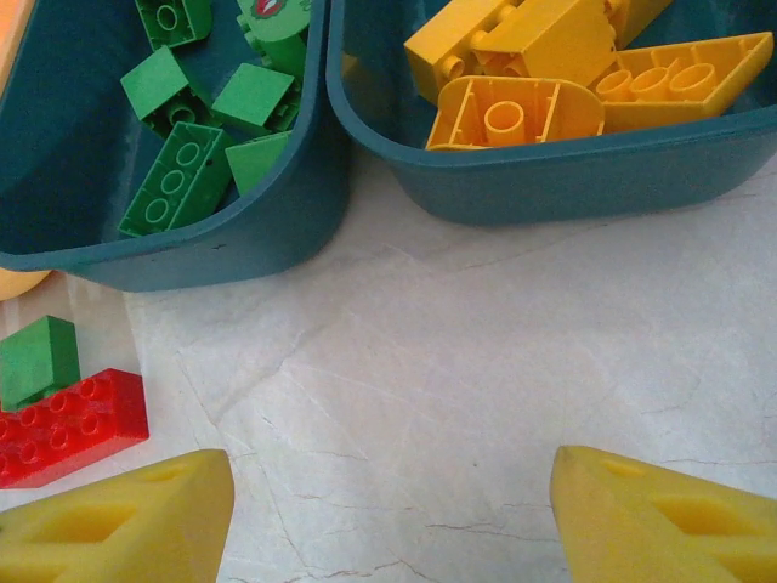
> From the wrist camera's view, on which side of the gripper, left or right, could another object sit while sharing the green lego seen at x=39, y=357's side?
Left
> In the image, which direction should the green brick seen at x=165, y=97 be nudged to increase its distance from the green lego seen at x=39, y=357, left or right?
Right
> If you slide a card upward over the picture from the bottom, which of the green brick seen at x=165, y=97 or the green lego seen at x=39, y=357 disappears later?
The green brick
> If the teal container seen at x=646, y=170 were pushed a little toward the left edge of the frame, would it get farther from the centre?
No
